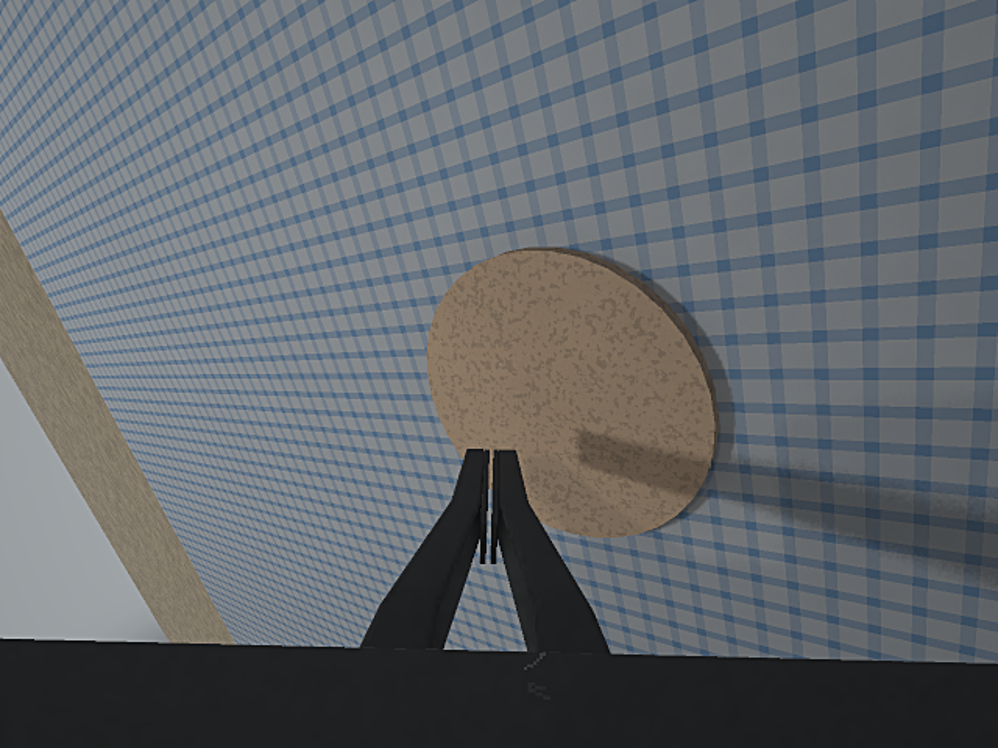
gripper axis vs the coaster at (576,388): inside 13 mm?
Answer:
no
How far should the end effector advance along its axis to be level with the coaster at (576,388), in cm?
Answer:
approximately 0.8 cm
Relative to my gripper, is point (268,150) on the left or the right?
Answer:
left
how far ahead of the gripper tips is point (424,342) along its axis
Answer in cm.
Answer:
approximately 4.0 cm
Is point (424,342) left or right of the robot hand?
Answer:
left
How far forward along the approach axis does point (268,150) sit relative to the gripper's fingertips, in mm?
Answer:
approximately 65 mm
